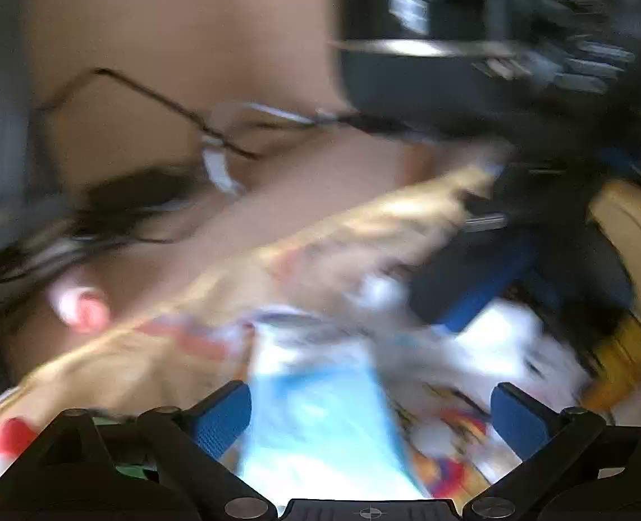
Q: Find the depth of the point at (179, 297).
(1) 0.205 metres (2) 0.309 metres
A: 2
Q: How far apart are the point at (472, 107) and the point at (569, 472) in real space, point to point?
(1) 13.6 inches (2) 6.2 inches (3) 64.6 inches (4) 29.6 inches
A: 1
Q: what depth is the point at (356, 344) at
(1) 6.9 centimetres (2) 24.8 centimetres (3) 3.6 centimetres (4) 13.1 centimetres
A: 2
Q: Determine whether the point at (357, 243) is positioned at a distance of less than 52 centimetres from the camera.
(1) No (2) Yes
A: 2
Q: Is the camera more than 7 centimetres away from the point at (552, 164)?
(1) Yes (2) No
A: 1
